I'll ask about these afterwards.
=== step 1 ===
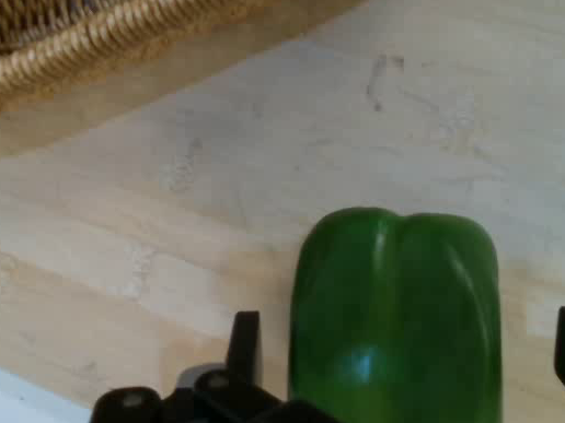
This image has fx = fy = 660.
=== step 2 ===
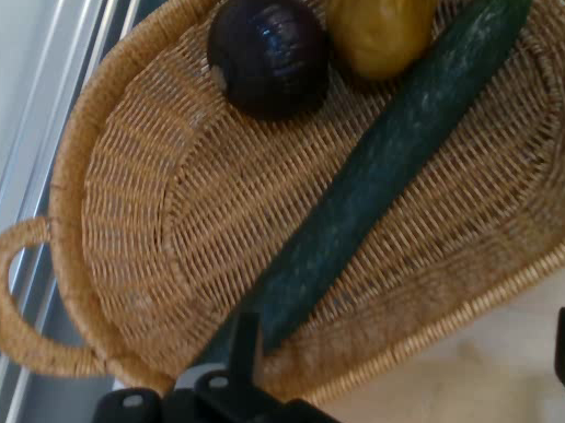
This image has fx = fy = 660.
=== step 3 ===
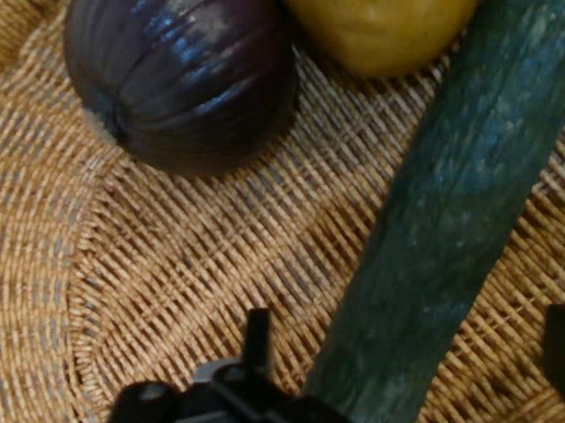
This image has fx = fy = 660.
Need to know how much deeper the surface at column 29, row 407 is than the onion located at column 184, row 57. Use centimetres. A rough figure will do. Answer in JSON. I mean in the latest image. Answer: {"estimate_cm": 8}
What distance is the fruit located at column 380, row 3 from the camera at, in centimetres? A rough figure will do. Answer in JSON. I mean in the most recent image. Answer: {"estimate_cm": 20}
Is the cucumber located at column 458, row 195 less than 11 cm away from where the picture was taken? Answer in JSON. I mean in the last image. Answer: {"estimate": false}
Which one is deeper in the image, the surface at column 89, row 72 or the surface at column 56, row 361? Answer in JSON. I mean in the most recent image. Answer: {"estimate": "surface at column 56, row 361"}
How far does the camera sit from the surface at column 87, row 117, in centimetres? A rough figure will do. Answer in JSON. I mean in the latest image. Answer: {"estimate_cm": 22}
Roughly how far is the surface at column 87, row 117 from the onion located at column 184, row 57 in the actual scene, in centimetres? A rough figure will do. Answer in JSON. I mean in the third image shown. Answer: {"estimate_cm": 4}
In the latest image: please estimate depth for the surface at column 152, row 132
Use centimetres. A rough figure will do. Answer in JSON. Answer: {"estimate_cm": 21}
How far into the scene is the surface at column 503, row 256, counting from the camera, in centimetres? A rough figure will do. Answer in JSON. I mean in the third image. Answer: {"estimate_cm": 23}
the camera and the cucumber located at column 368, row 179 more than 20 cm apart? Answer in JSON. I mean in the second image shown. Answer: {"estimate": true}
